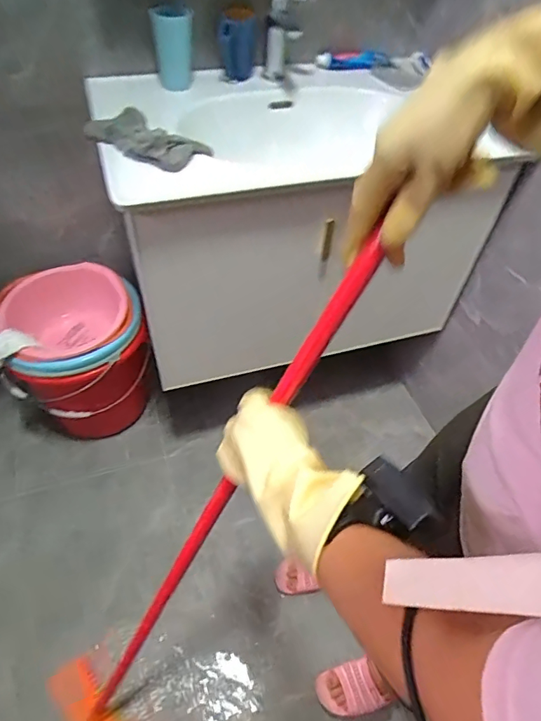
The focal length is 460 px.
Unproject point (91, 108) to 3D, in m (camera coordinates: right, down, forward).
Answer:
(-0.429, -0.603, 1.106)

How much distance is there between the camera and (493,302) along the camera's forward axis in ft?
3.59

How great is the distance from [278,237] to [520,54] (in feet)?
1.91

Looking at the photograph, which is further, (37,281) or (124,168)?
(37,281)

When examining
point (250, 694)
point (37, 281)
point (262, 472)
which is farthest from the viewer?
point (37, 281)

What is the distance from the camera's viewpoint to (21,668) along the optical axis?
3.282 ft

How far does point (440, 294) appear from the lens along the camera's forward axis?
3.779ft

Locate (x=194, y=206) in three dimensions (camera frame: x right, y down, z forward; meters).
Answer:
(-0.119, -0.240, 0.716)

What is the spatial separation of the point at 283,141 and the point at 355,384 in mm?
844

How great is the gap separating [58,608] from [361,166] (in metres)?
1.36

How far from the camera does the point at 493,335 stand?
44.14 inches

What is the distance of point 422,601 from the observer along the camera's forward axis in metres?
0.25

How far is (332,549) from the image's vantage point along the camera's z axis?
0.32 metres

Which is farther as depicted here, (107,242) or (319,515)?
(107,242)

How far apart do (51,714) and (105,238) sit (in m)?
1.16

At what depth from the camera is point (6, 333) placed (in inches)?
38.79

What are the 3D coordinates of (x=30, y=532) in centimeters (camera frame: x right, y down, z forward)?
(-60.0, 42.8, 112.5)

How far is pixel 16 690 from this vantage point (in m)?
0.98

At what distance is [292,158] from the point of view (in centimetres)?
114.9

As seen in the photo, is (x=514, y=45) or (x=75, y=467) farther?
(x=75, y=467)

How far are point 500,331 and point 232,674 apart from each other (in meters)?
0.99

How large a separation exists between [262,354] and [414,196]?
784 mm

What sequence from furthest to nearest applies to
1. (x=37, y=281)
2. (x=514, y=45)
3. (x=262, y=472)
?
1. (x=37, y=281)
2. (x=262, y=472)
3. (x=514, y=45)
